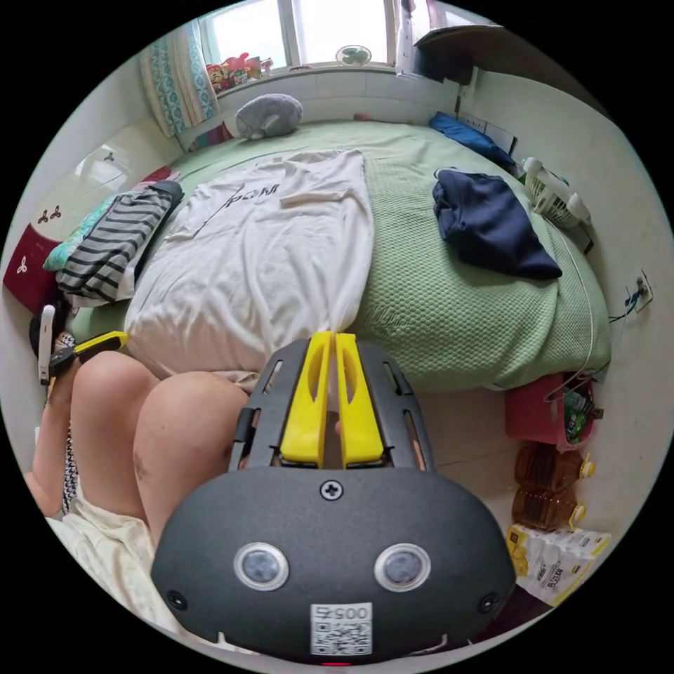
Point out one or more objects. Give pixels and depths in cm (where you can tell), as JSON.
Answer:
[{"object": "bed", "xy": [456, 309], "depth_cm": 27.3}, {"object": "shirt", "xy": [267, 260], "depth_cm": 31.2}, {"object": "dark blue garment", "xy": [491, 221], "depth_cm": 27.5}, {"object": "striped garment", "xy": [112, 246]}]

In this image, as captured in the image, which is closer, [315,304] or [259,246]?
[315,304]

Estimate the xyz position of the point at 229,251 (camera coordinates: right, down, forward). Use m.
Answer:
(-0.220, -0.180, 0.335)

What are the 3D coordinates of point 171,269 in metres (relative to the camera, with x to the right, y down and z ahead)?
(-0.404, -0.174, 0.352)

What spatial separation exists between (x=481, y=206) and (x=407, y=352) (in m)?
0.370

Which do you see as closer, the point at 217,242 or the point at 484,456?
the point at 217,242

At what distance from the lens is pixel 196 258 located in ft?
1.159

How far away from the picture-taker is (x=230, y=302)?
0.293 metres

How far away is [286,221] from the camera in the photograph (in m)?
0.347

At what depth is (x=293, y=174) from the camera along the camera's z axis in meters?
0.445

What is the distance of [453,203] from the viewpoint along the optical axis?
29.6cm

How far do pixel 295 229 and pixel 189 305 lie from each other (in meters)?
0.248

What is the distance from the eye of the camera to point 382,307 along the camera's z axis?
0.921 feet

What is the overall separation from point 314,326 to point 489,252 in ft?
1.047

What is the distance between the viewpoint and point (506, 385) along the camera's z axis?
29.7 cm

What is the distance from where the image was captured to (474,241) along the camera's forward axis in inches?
9.88

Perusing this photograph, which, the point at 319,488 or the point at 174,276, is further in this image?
the point at 174,276

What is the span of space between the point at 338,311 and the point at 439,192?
1.150ft
